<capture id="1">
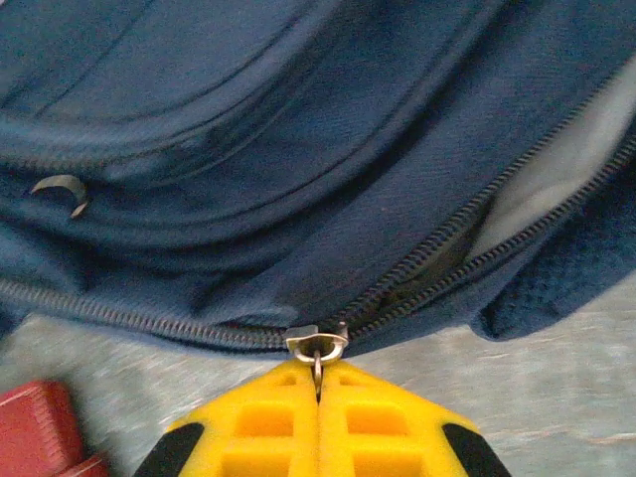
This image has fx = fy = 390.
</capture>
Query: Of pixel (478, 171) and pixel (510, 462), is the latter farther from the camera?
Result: Yes
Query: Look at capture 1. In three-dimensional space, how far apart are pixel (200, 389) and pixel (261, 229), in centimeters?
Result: Around 9.0 centimeters, point to point.
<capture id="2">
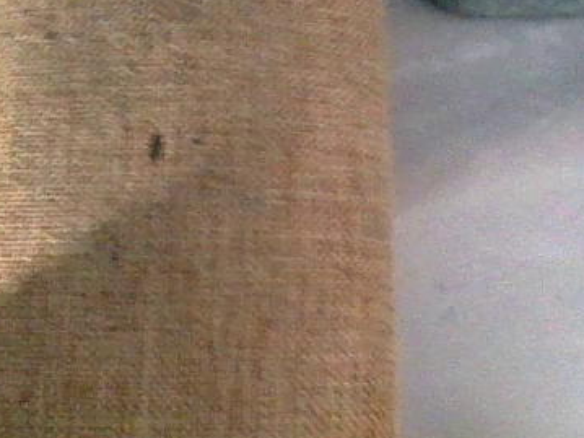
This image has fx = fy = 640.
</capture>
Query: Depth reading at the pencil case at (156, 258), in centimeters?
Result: Roughly 7.4 centimeters.
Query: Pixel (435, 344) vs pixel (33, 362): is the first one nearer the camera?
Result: No
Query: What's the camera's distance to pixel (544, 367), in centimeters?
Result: I'd say 14.4 centimeters.
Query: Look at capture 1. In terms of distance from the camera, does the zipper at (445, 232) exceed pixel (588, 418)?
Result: No
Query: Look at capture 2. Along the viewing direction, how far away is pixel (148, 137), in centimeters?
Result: That's 7.7 centimeters.
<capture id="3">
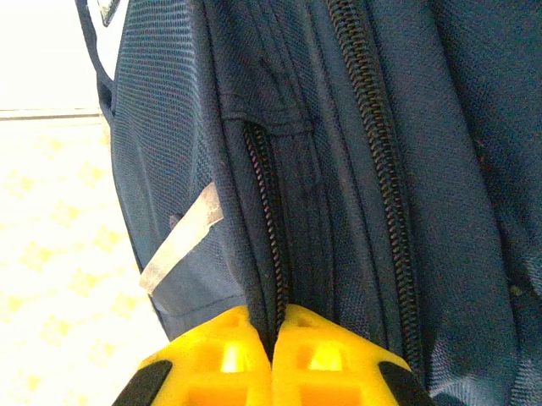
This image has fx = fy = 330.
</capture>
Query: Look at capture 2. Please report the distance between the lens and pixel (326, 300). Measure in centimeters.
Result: 7.8 centimeters from the camera.
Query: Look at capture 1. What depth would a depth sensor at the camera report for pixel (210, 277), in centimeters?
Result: Around 12.8 centimeters.
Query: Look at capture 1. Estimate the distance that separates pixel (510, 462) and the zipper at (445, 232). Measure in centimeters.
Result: About 10.4 centimeters, straight-line.
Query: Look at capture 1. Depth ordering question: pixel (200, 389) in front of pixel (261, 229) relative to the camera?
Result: No
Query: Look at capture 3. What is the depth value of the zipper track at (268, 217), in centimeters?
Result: Close to 8.1 centimeters.
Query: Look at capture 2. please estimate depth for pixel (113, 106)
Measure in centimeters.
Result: Approximately 7.7 centimeters.
